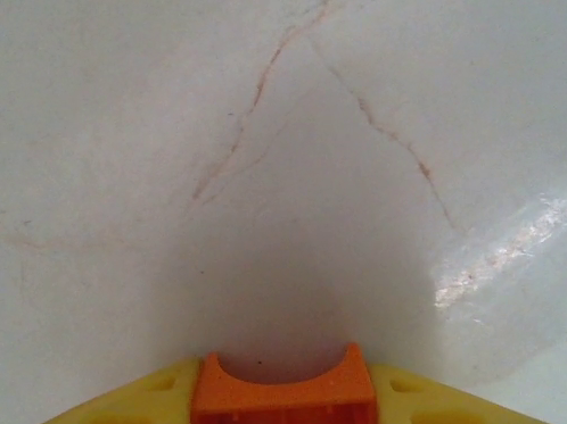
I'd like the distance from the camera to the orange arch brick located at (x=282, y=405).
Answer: roughly 7.2 cm
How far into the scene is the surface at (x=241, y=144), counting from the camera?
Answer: roughly 8.5 cm
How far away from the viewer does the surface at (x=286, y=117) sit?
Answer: roughly 8.3 cm
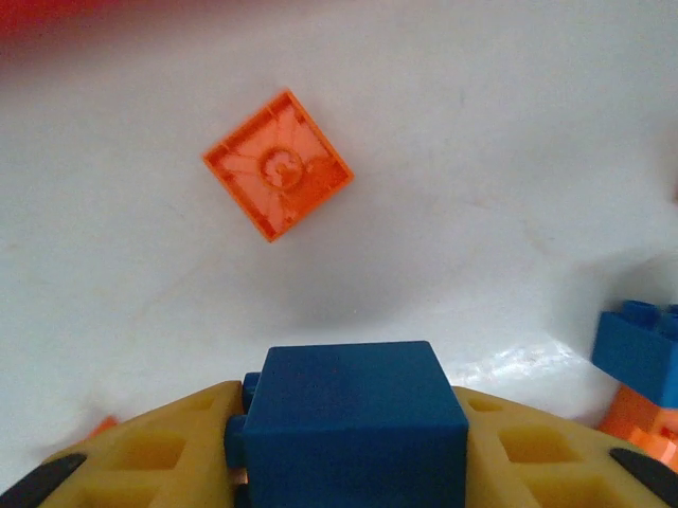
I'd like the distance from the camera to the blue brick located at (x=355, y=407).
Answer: roughly 7.1 cm
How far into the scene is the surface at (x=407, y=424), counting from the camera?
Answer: roughly 6.6 cm
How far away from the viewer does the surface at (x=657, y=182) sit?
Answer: roughly 13.6 cm
